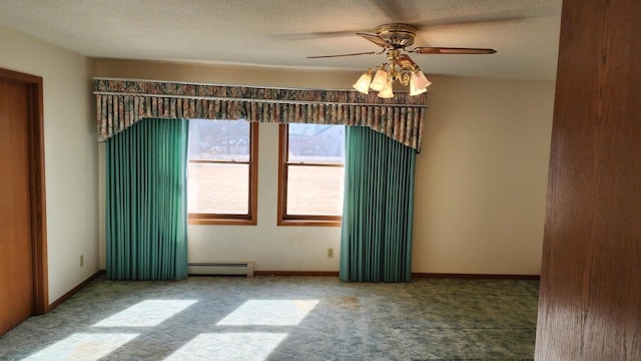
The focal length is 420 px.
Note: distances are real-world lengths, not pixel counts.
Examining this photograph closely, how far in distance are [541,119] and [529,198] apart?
35.4 inches

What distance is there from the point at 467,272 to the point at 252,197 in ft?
8.61

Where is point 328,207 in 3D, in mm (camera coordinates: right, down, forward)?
(87, 306, 4891)

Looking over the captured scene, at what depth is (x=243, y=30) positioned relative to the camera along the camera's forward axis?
2.91 meters

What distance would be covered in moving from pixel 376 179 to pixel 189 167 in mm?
2077

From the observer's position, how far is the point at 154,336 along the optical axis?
3.30m

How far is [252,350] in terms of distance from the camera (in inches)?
124

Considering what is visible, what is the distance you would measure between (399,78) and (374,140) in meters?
1.79

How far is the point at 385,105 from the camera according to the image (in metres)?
4.45

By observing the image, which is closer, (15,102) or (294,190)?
(15,102)

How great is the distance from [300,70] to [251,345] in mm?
2771

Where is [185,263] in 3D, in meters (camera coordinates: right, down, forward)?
(-1.47, 0.90, 4.64)

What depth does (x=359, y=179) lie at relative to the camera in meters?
4.62

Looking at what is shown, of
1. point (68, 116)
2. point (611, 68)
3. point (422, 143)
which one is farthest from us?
point (422, 143)

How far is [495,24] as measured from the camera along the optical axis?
8.57ft

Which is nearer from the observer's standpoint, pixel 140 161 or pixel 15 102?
pixel 15 102

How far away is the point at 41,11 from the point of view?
259 centimetres

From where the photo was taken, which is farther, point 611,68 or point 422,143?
point 422,143

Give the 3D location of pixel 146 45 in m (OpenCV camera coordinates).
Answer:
(-1.45, -1.13, 3.54)

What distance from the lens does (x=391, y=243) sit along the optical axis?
15.4 feet

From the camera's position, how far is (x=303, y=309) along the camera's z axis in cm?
393

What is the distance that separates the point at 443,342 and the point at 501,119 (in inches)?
104

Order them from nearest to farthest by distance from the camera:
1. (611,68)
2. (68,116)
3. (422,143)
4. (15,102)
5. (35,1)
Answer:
(611,68) < (35,1) < (15,102) < (68,116) < (422,143)
